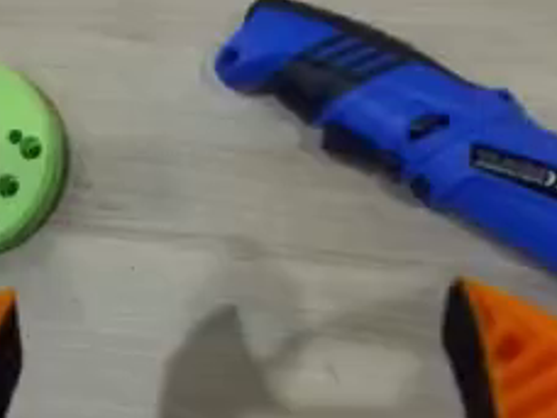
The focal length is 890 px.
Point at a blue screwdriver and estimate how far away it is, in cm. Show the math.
Position in the image: (465, 145)
Endpoints: (460, 218), (521, 107)
Apparent size = √((521 - 460)² + (218 - 107)²) = 127 px
True size ≈ 4.9 cm
Depth = focal length × true size / apparent size = 890 × 4.9 / 127 = 34.3 cm
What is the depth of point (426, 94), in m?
0.347
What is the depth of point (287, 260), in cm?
38.8
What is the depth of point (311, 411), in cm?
38.1
